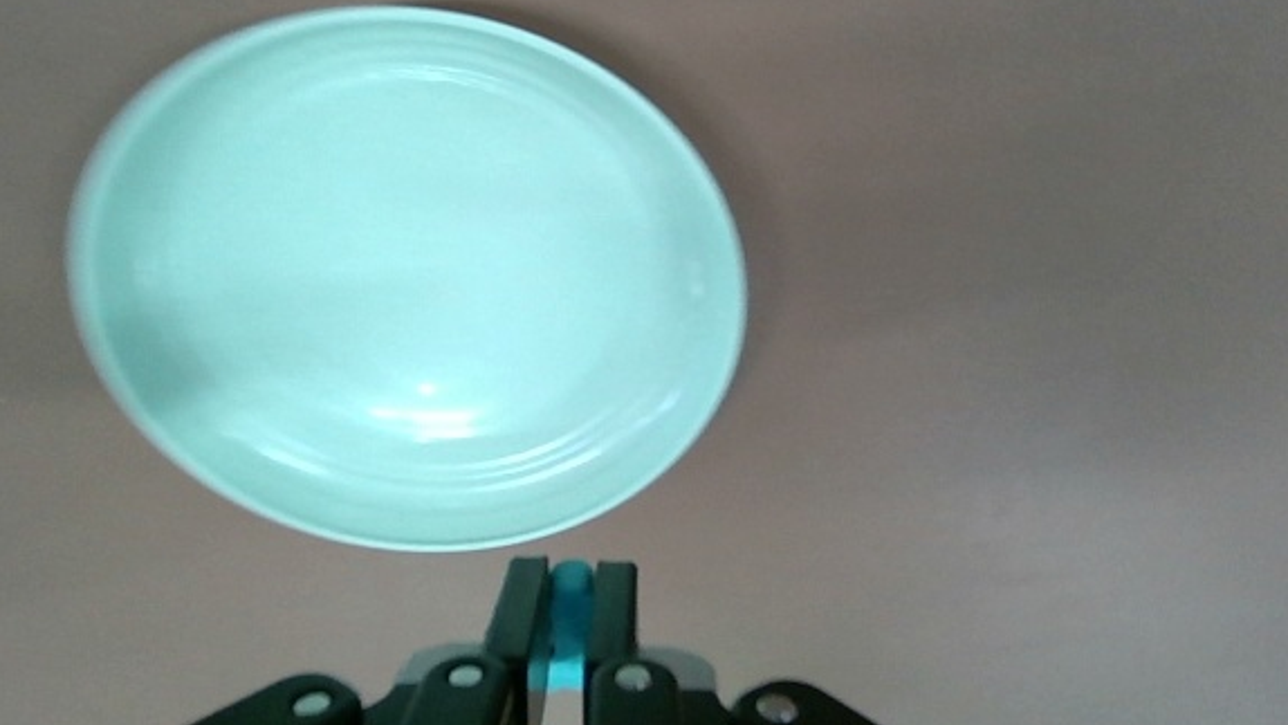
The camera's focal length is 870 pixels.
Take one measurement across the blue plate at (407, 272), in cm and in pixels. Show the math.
Real size: about 19.6 cm
Edge pixels: (70, 278), (743, 278)
Apparent size = 743 - 70 = 673 px
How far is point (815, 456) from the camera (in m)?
0.345
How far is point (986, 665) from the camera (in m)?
0.434
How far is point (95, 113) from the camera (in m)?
0.249
